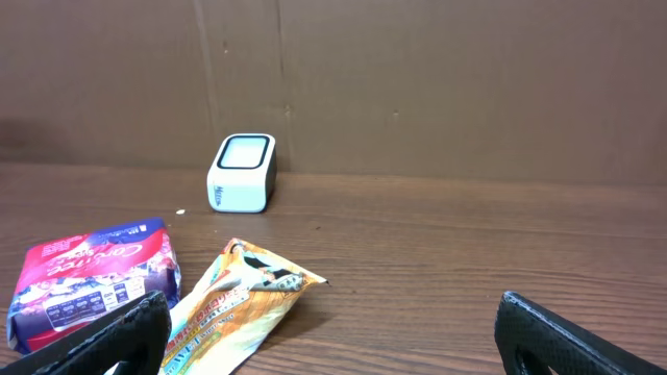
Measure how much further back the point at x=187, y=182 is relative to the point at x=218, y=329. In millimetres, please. 344 mm.
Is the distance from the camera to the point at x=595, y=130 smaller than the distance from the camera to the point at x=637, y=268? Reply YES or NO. NO.
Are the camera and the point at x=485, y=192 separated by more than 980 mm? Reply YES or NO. NO.
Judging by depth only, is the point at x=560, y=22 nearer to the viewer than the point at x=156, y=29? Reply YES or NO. YES.
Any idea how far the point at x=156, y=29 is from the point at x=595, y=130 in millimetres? 756 mm.
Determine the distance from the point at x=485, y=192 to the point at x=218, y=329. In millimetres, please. 460 mm.
